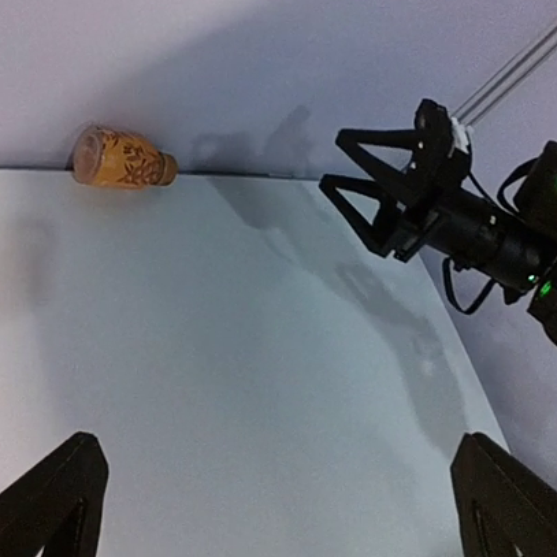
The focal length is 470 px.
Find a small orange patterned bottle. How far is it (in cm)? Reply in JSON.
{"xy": [111, 159], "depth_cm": 46.1}
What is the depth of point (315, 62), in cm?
52.5
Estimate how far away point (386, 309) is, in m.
0.670
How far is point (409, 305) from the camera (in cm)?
70.5
